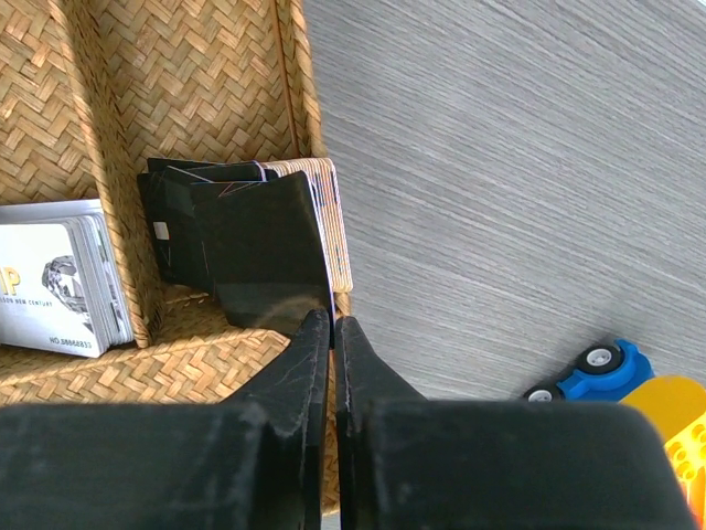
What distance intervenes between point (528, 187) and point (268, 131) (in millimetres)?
156

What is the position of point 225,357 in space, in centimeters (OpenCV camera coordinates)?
(-7.1, 5.1, 26.2)

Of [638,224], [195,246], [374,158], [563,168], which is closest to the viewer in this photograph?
[195,246]

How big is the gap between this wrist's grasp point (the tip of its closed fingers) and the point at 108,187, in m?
0.10

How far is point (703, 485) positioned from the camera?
0.34m

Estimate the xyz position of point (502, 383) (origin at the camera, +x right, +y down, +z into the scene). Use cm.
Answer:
(9.9, 7.9, 31.7)

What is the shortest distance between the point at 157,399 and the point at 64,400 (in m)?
0.05

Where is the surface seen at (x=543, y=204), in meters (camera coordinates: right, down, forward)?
(0.115, -0.036, 0.291)

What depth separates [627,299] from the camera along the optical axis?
32.7 cm

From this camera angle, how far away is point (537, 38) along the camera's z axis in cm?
26.5

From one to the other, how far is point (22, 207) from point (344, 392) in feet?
0.62

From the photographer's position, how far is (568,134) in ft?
0.93

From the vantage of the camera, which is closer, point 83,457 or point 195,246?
point 83,457

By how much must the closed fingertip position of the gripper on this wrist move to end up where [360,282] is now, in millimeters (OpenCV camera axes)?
(11, -8, 123)

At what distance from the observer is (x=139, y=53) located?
0.708 ft

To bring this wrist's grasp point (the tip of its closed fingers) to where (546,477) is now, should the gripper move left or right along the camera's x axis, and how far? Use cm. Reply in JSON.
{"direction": "right", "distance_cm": 2.0}

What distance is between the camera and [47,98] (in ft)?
0.69

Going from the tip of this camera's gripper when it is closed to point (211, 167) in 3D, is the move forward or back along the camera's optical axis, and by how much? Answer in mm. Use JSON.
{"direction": "forward", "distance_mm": 40}

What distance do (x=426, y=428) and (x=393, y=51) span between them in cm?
24.6

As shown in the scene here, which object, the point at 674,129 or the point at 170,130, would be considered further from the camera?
the point at 674,129

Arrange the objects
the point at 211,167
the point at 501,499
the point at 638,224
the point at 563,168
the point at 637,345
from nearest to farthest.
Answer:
the point at 501,499 → the point at 211,167 → the point at 563,168 → the point at 638,224 → the point at 637,345

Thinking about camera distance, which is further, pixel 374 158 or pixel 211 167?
pixel 374 158

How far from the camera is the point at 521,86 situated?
269mm

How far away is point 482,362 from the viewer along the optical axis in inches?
12.15

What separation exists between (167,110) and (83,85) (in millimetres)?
62

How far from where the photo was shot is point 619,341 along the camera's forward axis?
1.048 feet

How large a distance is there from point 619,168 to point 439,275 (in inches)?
5.24
